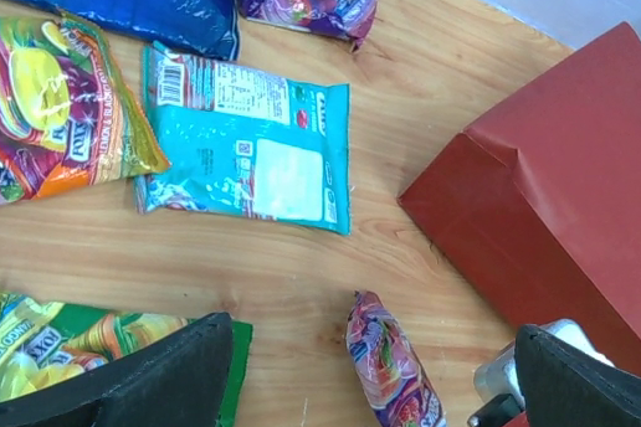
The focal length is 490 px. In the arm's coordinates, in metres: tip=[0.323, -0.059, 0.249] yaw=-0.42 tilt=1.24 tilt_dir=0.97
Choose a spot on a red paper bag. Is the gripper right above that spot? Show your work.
Red paper bag: pixel (588, 202)
Going straight down, the gripper lands at: (215, 382)
Offset right in the image: about 0.246 m
Offset up in the image: about 0.148 m
Image right, in the arm's axes = (cos(yaw), sin(yaw)) = (cos(-0.42), sin(-0.42)) = (0.913, -0.408)
Image up, in the arm's axes = (-sin(yaw), cos(yaw)) = (0.408, 0.913)
Move = offset right * image right + offset up * image up = 0.246 * (0.913, -0.408) + 0.148 * (0.408, 0.913) = (0.285, 0.035) m
New position = tip + move = (0.323, -0.059) + (0.285, 0.035) = (0.608, -0.024) m
Length of the move = sqrt(0.285^2 + 0.035^2) = 0.287 m
Lined up (within 0.02 m)? 0.287 >= 0.02, so no
